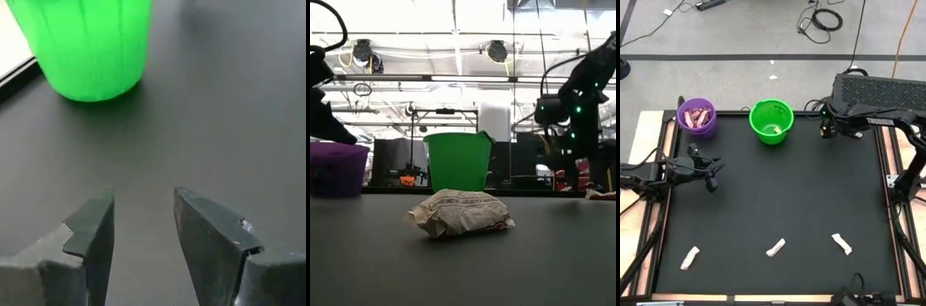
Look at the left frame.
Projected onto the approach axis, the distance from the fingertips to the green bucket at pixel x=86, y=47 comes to 17.0 centimetres.
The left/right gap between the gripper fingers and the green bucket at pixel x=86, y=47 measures 3.9 centimetres left.
